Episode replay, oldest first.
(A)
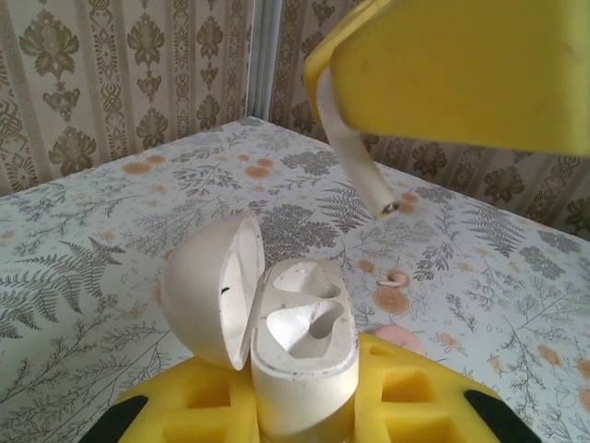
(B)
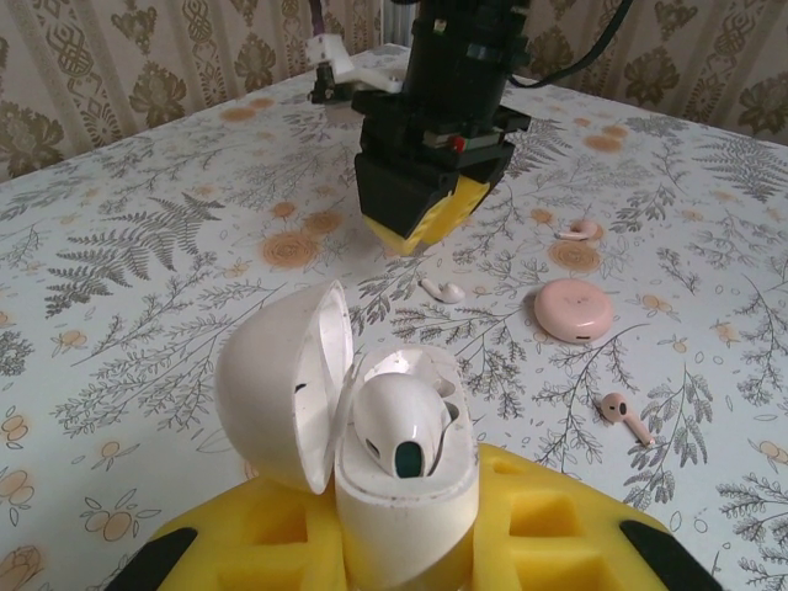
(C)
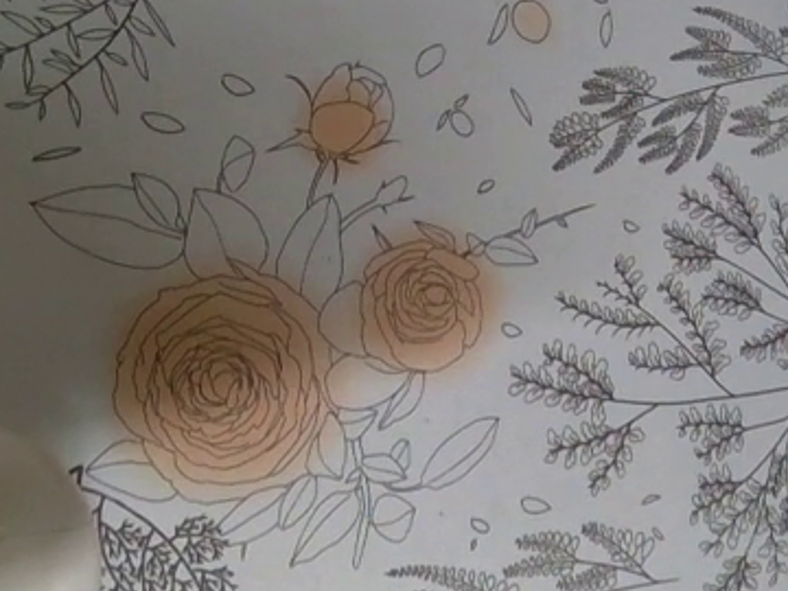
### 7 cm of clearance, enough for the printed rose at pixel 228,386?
Yes.

